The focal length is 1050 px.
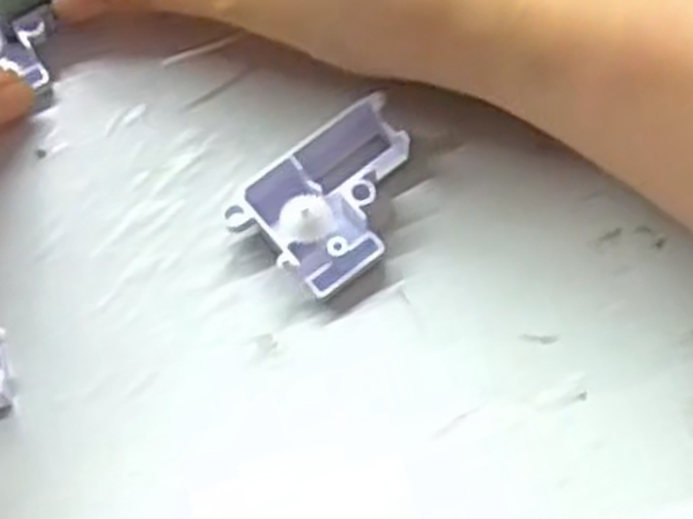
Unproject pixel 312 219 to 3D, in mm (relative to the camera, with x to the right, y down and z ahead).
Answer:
(-9, -10, 268)

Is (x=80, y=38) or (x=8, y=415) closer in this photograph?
(x=8, y=415)

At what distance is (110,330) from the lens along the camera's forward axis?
0.268 metres

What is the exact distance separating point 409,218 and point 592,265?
0.050 m

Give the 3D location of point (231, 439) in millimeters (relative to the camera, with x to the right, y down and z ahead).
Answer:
(-28, 45, 257)

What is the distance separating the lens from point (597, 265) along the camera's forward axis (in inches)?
10.97

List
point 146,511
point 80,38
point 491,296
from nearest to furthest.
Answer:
1. point 146,511
2. point 491,296
3. point 80,38

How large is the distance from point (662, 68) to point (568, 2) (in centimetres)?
2.7

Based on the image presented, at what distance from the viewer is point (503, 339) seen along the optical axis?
0.270 meters

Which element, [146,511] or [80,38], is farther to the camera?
[80,38]

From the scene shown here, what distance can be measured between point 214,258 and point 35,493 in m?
0.075

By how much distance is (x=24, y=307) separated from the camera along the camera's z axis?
27.1cm

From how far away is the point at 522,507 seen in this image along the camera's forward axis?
0.820 feet

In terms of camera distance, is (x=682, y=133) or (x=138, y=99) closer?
(x=682, y=133)

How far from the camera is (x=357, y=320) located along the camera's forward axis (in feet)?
0.890

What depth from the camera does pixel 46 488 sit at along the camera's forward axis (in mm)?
250

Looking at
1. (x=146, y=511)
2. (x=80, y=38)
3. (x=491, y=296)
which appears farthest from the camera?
(x=80, y=38)

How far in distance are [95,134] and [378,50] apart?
3.33 inches

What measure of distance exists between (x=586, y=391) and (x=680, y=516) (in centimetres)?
3.7

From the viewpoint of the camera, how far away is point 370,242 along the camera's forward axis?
10.78 inches

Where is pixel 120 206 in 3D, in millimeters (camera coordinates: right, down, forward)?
(-61, -14, 284)

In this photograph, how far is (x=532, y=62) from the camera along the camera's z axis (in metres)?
0.257
